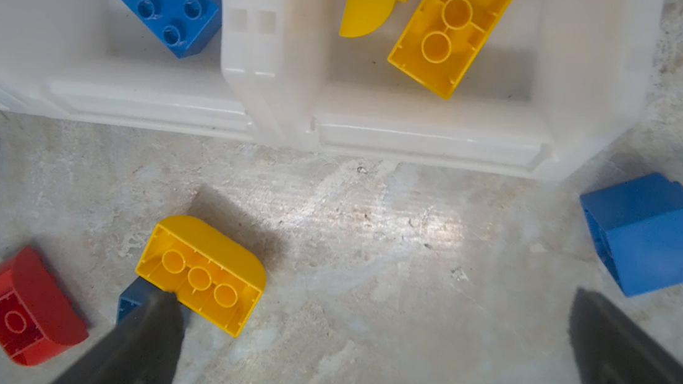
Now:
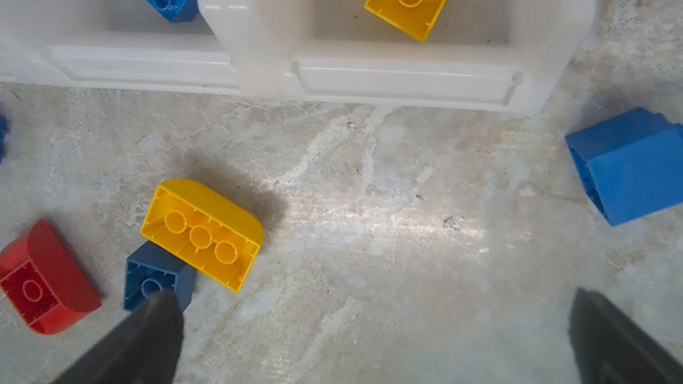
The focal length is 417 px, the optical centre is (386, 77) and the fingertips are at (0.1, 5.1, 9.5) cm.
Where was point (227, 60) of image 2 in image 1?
[241, 109]
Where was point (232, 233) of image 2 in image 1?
[232, 277]
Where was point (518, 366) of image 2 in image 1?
out of view
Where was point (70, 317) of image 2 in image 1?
[54, 350]
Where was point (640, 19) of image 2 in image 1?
[663, 85]
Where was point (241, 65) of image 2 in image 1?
[257, 118]
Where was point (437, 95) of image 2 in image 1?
[459, 156]
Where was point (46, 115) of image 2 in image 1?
[36, 138]
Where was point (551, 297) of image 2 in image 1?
[554, 351]
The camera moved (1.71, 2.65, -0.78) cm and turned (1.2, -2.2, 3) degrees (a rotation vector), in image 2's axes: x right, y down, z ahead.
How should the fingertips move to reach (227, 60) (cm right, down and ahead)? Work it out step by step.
Match in image 1: (241, 109)
Lens distortion: small
With the camera's turn undone = (241, 109) rotated by (-1.2, 2.2, -3) degrees = (261, 124)
Shift in y = 124 − 60 = 64 px
Pixels from centre = 124 − 77 = 47 px
Depth = (focal length × move down − pixels from centre × move ahead) ÷ shift = (417 × 2.65 − 47 × (-0.78)) ÷ 64 = (1105.05 − (-36.66)) ÷ 64 = 1141.71 ÷ 64 = 17.8 cm
Right of the camera = (x − centre x) × depth ÷ focal length = (227 − 386) × 17.8 ÷ 417 = -6.8 cm
Down from the camera = (y − centre y) × depth ÷ focal length = (60 − 77) × 17.8 ÷ 417 = -0.7 cm
From the fingertips = (right, down, depth) − fingertips = (-6.8, -0.7, 17.8) − (0.1, 5.1, 9.5) = (-6.9, -5.8, 8.3) cm
Between the fingers? no
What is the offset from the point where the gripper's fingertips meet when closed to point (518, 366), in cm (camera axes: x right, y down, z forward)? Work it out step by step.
Match in image 1: out of view, so can't triangulate
Depth ≈ 23.7 cm
Right of the camera ≈ 7.6 cm
Down from the camera ≈ 15.3 cm
From the fingertips = (right, down, depth) − fingertips = (7.6, 15.3, 23.7) − (0.1, 5.1, 9.5) = (7.5, 10.2, 14.2) cm
Between the fingers? no
